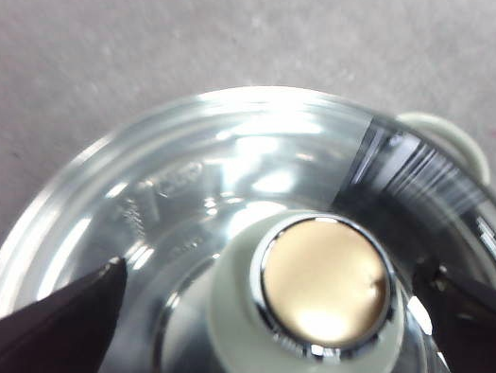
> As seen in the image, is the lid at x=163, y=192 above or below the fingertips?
The lid at x=163, y=192 appears above the fingertips in the image.
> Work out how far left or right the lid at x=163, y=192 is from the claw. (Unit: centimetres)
About 5.8 centimetres left, I think.
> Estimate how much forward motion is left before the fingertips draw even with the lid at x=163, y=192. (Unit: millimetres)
Still 99 millimetres.
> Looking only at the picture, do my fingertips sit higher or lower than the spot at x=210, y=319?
In the picture, the fingertips appear higher than the spot at x=210, y=319.
